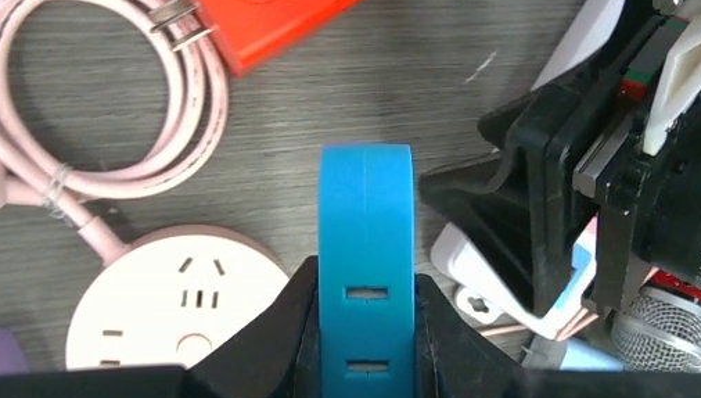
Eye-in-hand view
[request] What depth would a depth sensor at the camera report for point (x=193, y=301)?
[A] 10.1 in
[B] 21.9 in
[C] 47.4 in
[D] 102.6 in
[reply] [A] 10.1 in
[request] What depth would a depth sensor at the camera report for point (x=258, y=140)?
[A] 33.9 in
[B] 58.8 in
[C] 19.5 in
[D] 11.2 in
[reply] [D] 11.2 in
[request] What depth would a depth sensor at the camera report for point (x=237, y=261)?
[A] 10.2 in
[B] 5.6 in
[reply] [A] 10.2 in
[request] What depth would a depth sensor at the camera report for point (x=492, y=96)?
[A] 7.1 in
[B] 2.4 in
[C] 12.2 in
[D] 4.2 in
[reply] [C] 12.2 in
